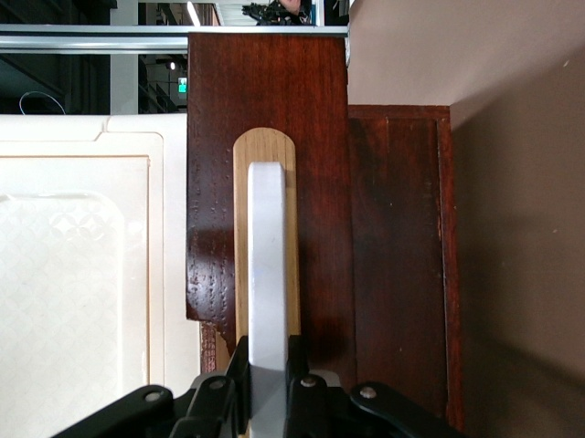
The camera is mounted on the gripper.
Determine whether the spot at pixel x=350, y=323 is positioned at a distance of less than 4 inches from the camera. Answer yes or no.
Answer:
No
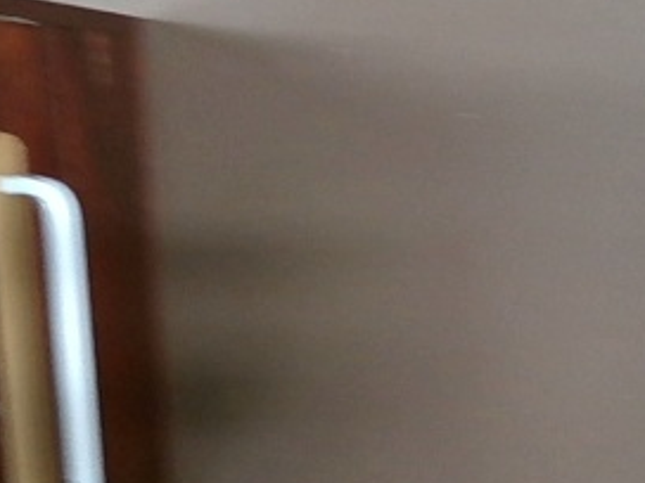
Determine whether the spot at pixel x=572, y=351 is positioned at a distance of less than 9 inches from the camera. Answer yes or no.
Answer:
No
